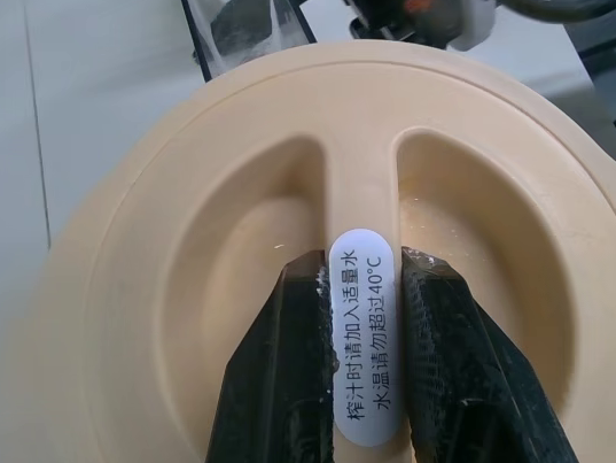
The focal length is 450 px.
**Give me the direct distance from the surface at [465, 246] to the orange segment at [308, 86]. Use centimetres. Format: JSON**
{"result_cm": null}

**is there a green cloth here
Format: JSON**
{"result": false}

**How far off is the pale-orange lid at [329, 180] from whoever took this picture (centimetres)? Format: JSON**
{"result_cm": 10.1}

